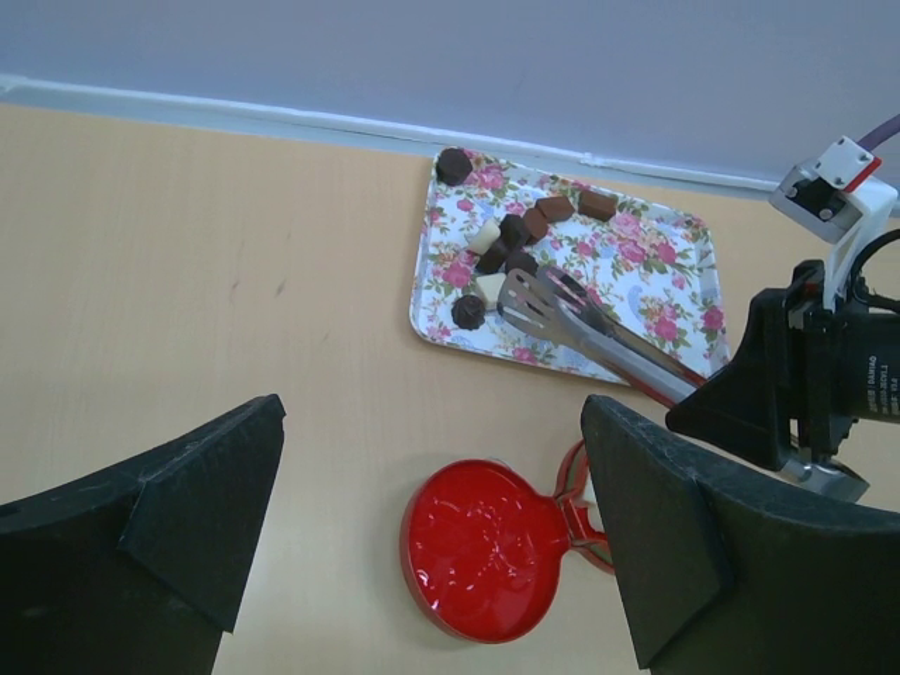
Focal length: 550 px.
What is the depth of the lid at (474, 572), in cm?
34.3
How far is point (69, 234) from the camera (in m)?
0.40
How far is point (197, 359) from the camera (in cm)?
38.1
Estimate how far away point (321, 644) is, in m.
0.33
